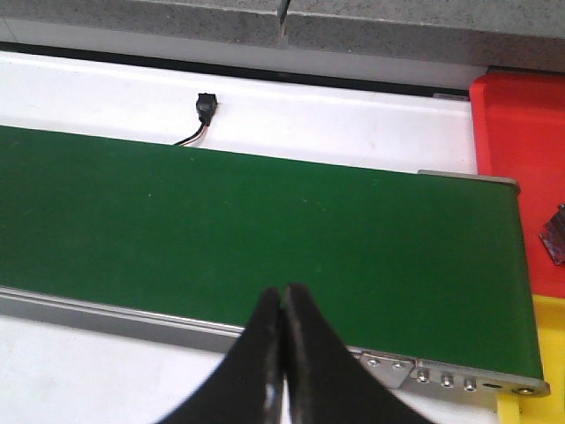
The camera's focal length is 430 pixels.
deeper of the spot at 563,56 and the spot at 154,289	the spot at 563,56
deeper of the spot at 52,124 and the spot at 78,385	the spot at 52,124
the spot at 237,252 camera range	32.1 cm
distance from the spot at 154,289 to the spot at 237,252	6.3 cm
